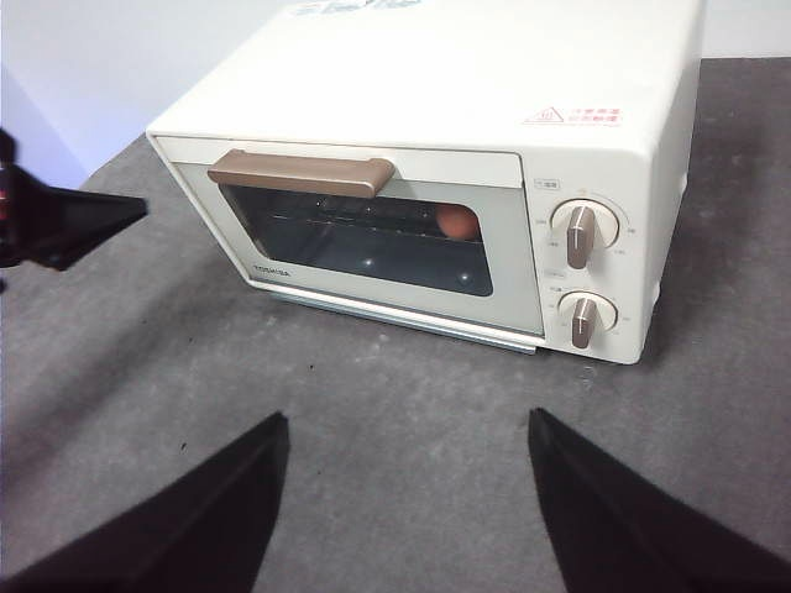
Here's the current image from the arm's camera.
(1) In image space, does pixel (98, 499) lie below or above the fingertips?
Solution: In the picture, pixel (98, 499) is below the fingertips.
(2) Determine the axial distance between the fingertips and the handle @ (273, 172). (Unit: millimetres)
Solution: 262 millimetres or so.
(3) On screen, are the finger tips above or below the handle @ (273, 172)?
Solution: The finger tips appear below the handle @ (273, 172) in the photo.
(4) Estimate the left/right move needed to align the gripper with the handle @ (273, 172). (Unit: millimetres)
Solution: 86 millimetres to the left to line up with the handle @ (273, 172).
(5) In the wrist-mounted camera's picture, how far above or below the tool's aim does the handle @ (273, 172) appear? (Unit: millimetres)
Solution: 16 millimetres up relative to the gripper axis.
